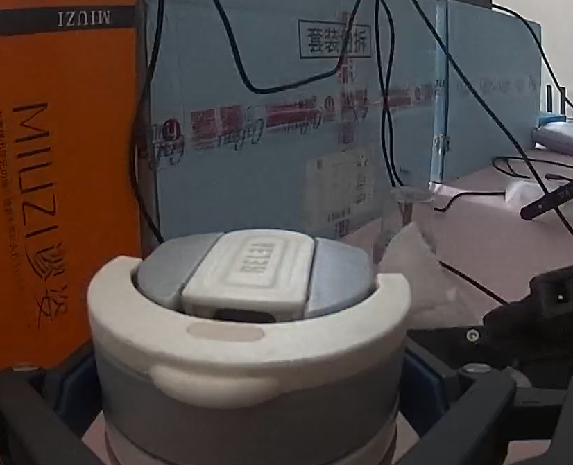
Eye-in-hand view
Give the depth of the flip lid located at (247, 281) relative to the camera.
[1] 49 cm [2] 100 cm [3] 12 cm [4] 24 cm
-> 3
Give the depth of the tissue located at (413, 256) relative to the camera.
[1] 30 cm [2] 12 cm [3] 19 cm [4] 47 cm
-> 3
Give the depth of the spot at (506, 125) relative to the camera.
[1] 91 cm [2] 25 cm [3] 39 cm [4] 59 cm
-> 1
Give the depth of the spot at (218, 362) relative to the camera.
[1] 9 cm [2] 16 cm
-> 1
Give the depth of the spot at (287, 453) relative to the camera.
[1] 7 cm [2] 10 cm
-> 2
